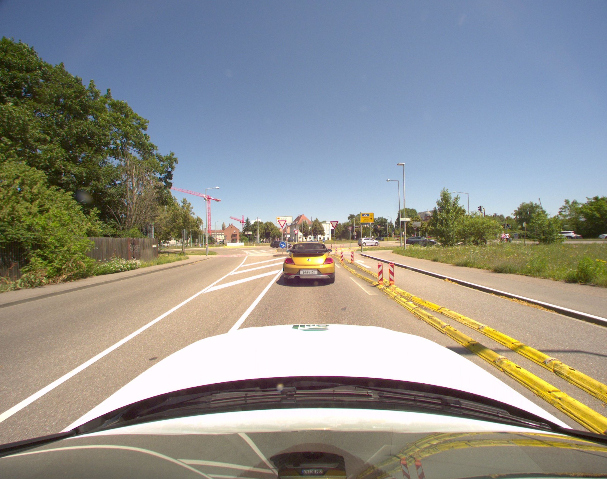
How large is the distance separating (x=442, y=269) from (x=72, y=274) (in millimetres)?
15869

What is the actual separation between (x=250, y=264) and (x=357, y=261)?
729 centimetres

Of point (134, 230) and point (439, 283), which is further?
point (134, 230)

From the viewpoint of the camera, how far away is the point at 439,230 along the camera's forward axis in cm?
2373

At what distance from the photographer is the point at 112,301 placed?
6.38 meters

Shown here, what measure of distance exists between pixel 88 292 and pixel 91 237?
25.3ft

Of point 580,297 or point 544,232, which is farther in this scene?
point 544,232

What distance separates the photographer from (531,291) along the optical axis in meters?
5.66

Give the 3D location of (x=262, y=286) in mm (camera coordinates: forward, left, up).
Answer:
(7474, 1479, -1576)

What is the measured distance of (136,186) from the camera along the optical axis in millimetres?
17938

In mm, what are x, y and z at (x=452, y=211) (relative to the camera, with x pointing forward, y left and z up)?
(23037, -14673, 2673)

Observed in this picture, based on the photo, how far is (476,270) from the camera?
919 cm

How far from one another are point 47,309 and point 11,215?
821 cm

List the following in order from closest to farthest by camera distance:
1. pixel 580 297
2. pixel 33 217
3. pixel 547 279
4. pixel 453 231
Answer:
pixel 580 297, pixel 547 279, pixel 33 217, pixel 453 231

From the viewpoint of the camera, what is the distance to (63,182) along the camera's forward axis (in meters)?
15.0

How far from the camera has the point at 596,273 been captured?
20.6 feet

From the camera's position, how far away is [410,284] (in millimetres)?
7495

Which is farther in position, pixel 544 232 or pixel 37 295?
pixel 544 232

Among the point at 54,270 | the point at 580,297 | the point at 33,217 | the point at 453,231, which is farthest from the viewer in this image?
the point at 453,231

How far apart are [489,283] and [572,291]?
1645 mm

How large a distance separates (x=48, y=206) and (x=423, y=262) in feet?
64.9

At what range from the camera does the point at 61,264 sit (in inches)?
393

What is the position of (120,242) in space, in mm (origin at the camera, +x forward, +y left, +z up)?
(14388, 11893, -293)
